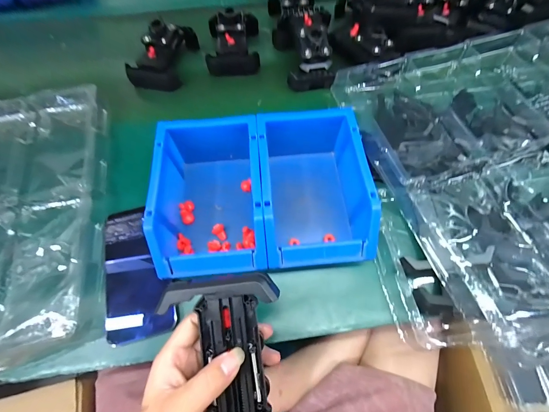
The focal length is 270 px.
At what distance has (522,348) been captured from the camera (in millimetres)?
270

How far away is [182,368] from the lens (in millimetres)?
225

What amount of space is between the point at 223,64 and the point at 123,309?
16.19 inches

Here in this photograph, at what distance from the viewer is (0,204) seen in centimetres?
35.3

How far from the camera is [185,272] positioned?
29.5 cm

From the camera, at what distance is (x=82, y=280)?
12.68 inches

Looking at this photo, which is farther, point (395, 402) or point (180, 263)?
point (395, 402)

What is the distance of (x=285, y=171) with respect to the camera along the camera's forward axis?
1.263 feet

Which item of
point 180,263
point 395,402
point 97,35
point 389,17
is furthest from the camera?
point 97,35

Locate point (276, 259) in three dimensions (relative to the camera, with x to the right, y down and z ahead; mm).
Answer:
(2, 59, 296)

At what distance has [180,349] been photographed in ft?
0.744

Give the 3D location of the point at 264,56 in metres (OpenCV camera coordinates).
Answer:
(-0.018, -0.278, 0.505)

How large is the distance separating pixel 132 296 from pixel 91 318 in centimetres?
4.3

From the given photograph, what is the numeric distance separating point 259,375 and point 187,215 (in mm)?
207

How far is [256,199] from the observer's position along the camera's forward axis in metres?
0.283

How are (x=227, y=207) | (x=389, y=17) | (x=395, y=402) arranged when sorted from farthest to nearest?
(x=389, y=17), (x=395, y=402), (x=227, y=207)

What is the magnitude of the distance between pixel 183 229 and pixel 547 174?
0.456 m

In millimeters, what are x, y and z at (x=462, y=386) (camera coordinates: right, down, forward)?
(322, 308, 462)

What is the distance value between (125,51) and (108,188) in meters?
0.642

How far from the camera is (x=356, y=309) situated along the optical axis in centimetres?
31.7

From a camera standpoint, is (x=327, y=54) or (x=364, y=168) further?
(x=327, y=54)

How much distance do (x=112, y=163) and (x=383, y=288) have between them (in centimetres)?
39.8

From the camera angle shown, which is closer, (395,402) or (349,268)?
(349,268)
